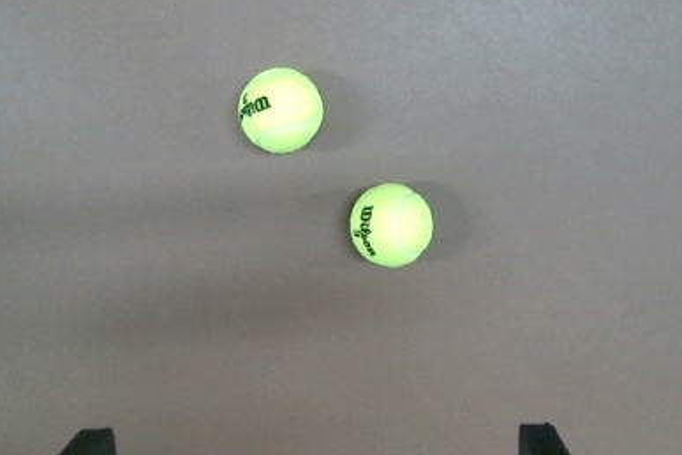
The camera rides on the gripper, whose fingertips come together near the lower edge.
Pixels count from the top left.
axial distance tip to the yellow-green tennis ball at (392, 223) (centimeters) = 37.4
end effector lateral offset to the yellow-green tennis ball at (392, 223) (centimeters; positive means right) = +3.7
